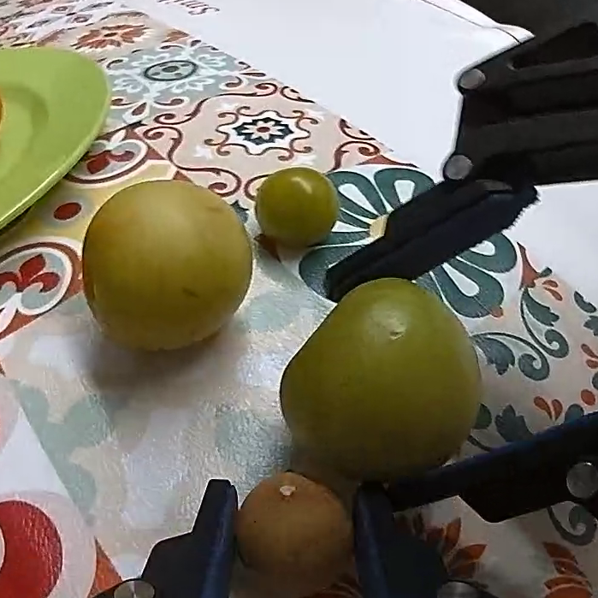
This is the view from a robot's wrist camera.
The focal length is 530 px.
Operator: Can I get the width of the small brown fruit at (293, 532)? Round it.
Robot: Approx. 3 centimeters
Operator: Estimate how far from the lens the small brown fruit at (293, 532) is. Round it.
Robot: Approx. 10 centimeters
